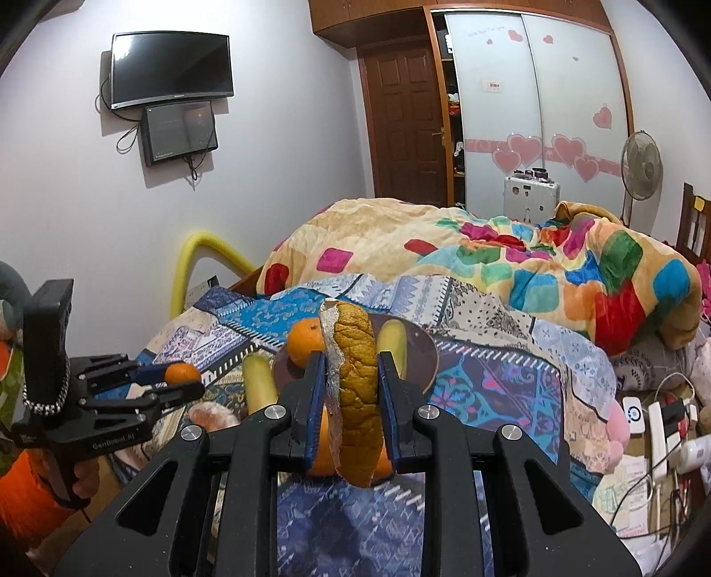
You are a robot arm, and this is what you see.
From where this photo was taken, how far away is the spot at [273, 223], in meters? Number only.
1.742

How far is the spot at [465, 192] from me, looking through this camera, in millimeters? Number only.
1879

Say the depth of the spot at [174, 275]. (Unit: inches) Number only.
46.2

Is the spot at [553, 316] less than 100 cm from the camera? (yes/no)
Yes.

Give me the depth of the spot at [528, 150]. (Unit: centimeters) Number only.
144.2

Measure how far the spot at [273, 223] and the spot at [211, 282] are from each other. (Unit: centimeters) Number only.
59.6

